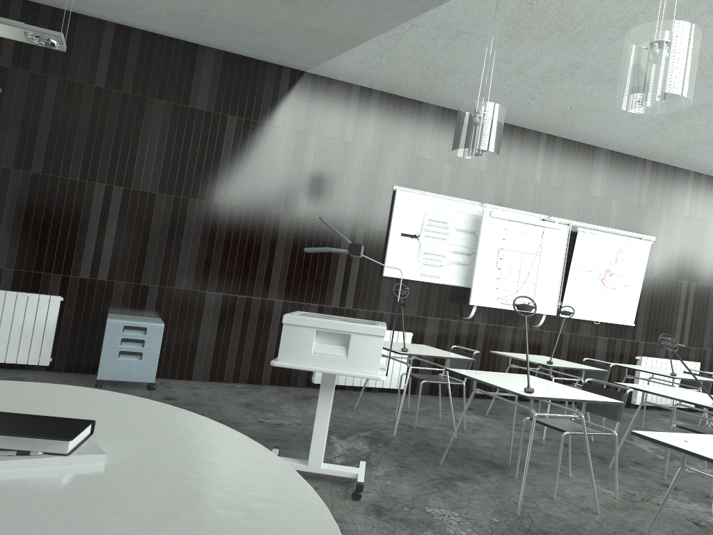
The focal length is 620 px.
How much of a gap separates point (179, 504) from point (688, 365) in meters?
8.77

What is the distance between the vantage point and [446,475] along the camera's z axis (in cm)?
397

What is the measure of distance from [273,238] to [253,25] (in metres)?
2.13

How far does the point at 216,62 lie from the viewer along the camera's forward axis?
610cm

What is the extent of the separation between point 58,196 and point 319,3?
3089 millimetres

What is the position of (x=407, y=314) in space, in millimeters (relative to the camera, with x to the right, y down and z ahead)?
(568, 521, 6848)

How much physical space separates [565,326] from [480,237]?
1753 millimetres

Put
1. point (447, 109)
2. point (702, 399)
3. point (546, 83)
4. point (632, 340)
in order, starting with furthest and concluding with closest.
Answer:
point (632, 340) > point (447, 109) > point (546, 83) > point (702, 399)

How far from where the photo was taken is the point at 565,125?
7.32 meters

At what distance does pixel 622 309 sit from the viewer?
25.7 feet

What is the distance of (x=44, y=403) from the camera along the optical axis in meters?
1.51

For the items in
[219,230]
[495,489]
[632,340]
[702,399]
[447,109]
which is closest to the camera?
[495,489]

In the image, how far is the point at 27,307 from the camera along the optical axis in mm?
5414

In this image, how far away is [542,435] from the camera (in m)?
5.60

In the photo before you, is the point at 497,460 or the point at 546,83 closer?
the point at 497,460

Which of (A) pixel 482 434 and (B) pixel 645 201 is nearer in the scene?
(A) pixel 482 434

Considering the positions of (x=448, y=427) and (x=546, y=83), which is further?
(x=546, y=83)

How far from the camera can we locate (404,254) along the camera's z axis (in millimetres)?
6771

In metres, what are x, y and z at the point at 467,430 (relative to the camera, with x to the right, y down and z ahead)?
(0.98, 1.43, 5.43)

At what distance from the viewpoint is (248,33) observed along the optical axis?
5.21m

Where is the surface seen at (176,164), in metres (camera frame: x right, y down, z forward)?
(-1.73, -0.99, 5.94)

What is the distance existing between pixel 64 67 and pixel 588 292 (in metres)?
6.24

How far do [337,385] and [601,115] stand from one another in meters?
4.29
